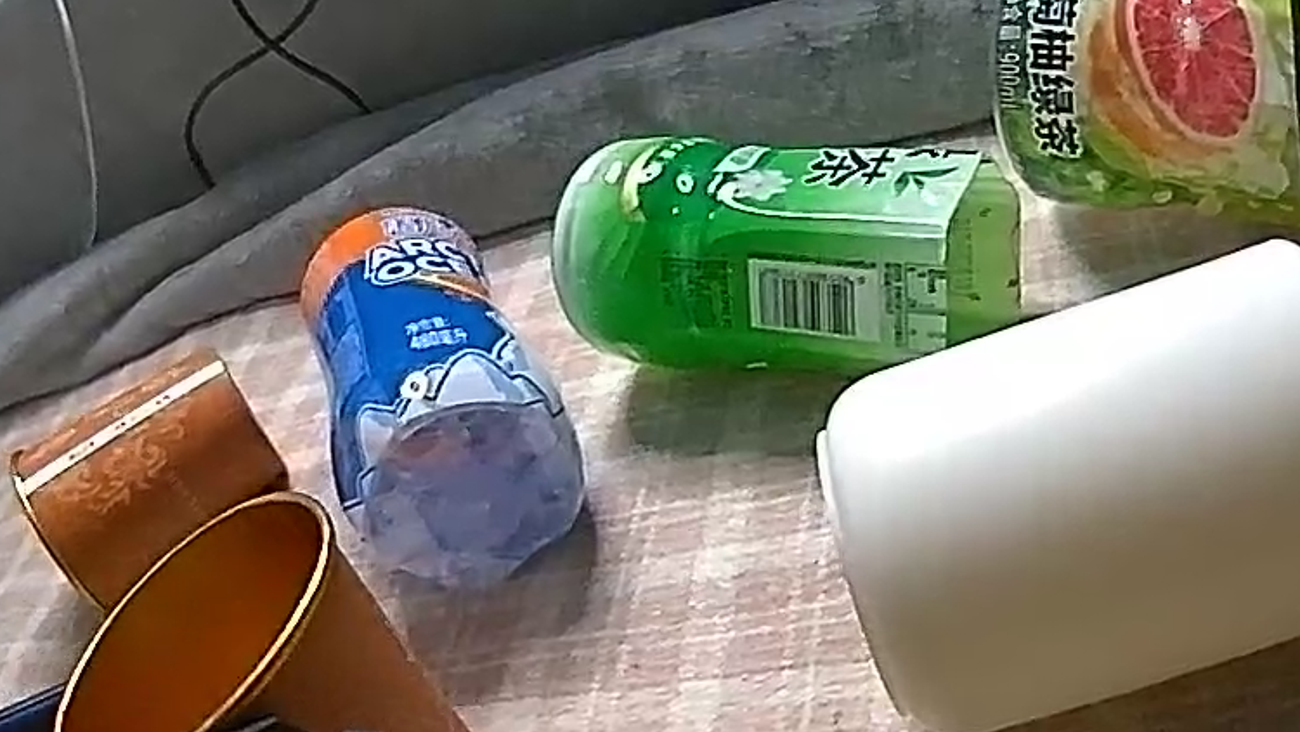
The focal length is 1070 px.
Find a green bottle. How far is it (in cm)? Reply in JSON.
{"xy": [695, 252], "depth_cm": 26.6}
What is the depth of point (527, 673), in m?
0.26
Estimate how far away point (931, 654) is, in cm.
17.2
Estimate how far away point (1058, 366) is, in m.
0.17
